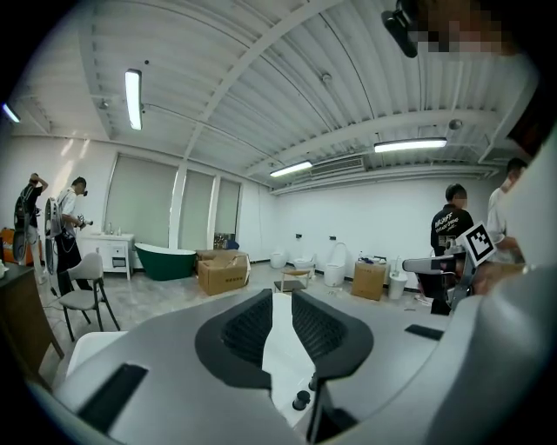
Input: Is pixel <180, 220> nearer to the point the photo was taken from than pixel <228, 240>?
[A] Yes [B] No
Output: A
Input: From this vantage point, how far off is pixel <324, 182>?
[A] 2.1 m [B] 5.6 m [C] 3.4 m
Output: C
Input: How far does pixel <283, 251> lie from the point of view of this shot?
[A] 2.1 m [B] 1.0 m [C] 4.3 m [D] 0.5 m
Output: C
